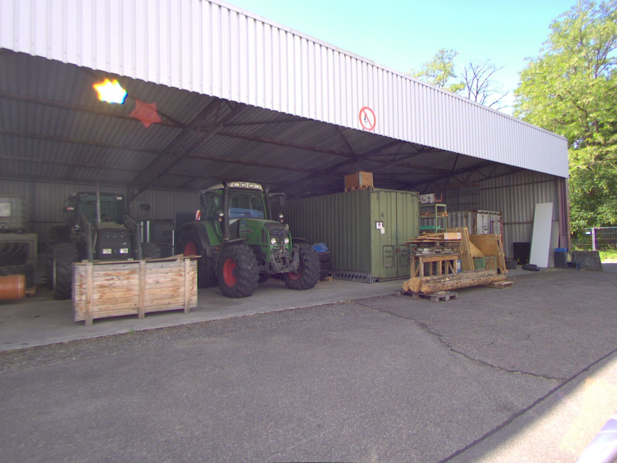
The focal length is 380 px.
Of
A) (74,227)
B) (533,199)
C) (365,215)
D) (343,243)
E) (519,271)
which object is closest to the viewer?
(74,227)

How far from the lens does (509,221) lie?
19.0 metres

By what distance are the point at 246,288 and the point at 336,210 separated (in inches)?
209

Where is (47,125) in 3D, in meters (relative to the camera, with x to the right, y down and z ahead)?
(-8.08, -3.15, 12.02)

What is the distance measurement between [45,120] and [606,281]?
1747cm

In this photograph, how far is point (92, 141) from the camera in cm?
1338

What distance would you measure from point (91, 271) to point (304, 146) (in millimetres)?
10290

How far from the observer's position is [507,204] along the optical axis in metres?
19.1

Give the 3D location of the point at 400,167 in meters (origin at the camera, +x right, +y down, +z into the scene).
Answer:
(4.87, -3.28, 20.19)

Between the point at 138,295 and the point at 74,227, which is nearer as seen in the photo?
the point at 138,295

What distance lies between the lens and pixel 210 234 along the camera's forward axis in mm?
10767

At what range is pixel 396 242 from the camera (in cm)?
1254

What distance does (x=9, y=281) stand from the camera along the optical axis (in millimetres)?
8343

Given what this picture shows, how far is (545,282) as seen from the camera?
37.2 feet

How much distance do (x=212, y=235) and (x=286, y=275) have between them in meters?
2.34

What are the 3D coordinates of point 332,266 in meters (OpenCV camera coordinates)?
(0.86, 1.16, 13.34)

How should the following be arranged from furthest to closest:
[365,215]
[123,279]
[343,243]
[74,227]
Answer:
[343,243], [365,215], [74,227], [123,279]

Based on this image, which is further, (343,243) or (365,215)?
(343,243)

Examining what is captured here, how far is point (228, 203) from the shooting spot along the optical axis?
10.6 metres

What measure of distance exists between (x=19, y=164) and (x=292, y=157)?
36.0 feet

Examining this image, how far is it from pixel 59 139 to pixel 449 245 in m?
13.6

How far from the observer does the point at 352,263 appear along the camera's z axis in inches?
495

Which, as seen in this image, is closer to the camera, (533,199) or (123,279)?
(123,279)
